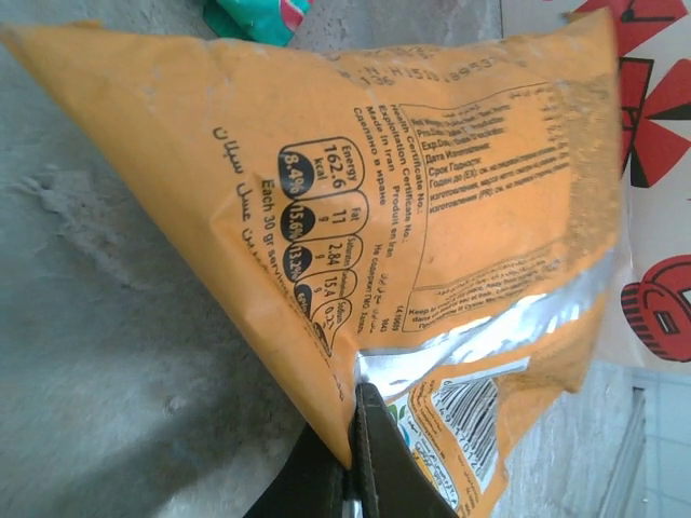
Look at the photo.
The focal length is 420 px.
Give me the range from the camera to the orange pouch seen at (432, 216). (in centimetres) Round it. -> ~8 centimetres.
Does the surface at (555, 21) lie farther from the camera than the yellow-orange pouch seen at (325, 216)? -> Yes.
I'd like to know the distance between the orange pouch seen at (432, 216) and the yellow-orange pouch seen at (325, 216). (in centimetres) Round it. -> ~2 centimetres.
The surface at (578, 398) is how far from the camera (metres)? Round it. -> ~0.31 metres.
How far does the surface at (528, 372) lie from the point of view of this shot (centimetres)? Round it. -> ~13 centimetres.
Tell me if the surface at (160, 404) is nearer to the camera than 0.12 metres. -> Yes.
